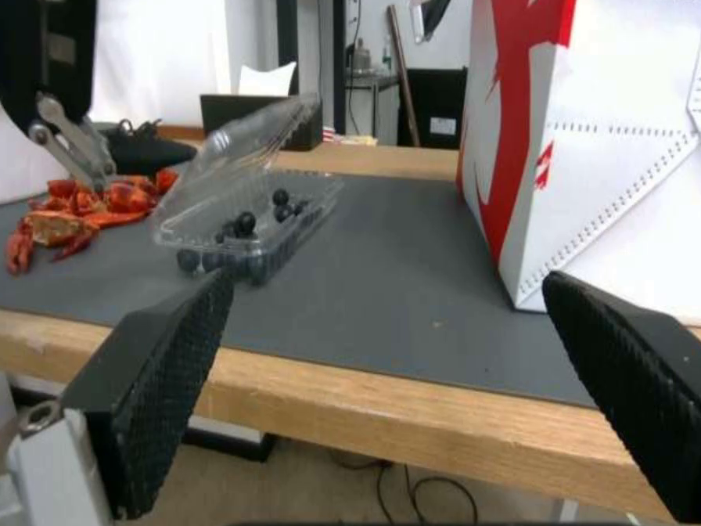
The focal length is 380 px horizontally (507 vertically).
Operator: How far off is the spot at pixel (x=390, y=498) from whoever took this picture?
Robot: 107.6 cm
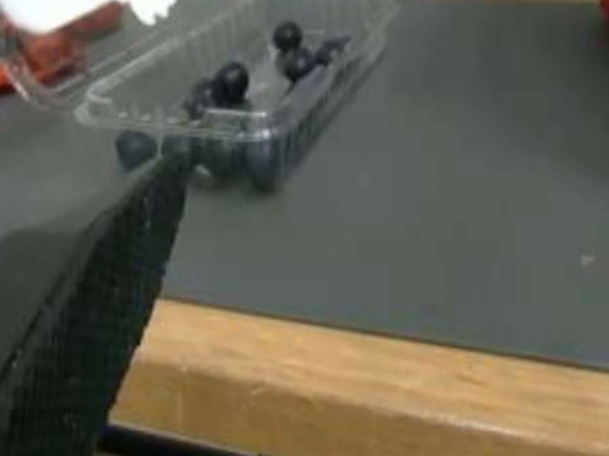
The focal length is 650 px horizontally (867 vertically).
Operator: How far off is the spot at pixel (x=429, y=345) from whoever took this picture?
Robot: 20.3 cm
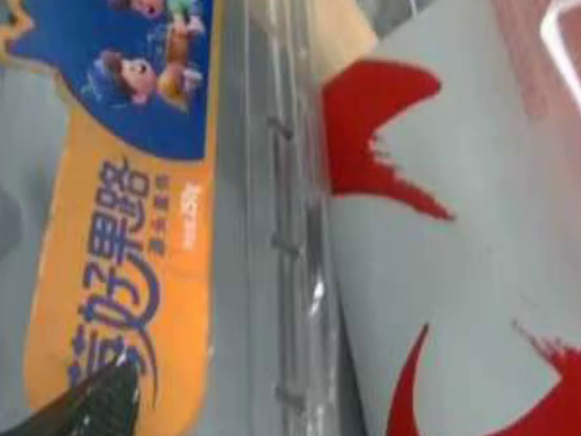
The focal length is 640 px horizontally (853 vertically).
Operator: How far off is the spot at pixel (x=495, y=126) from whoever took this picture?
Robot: 35.7 cm
